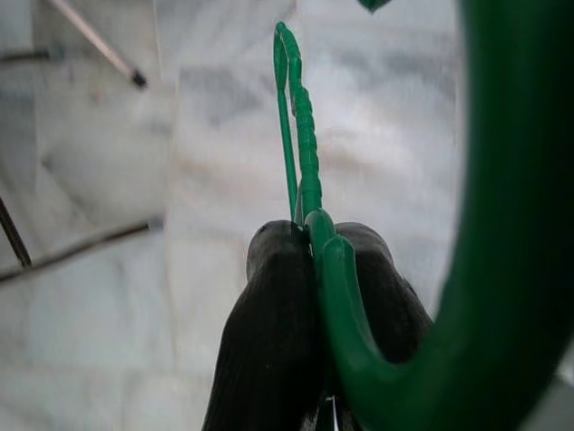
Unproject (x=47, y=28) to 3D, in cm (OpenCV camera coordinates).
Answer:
(-54.8, -42.8, 84.2)

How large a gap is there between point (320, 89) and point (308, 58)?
6.8 centimetres

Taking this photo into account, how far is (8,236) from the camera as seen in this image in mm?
671

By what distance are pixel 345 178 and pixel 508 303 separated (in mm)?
612

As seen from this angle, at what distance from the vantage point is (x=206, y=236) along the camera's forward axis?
2.350 feet

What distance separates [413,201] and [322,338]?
0.62 m

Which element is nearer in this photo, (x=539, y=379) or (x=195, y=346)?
(x=539, y=379)

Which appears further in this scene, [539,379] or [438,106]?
[438,106]

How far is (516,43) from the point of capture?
89mm

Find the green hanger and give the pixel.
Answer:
[306,171]

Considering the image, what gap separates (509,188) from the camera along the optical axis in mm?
80

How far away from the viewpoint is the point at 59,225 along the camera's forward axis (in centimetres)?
80.3

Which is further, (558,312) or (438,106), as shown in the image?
(438,106)

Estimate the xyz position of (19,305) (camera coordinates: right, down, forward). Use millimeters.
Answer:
(-590, 198, 813)

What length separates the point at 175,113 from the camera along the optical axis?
2.493ft

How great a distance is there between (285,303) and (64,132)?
92.4 centimetres

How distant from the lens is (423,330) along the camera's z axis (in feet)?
0.24

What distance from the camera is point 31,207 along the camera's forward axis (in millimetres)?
819
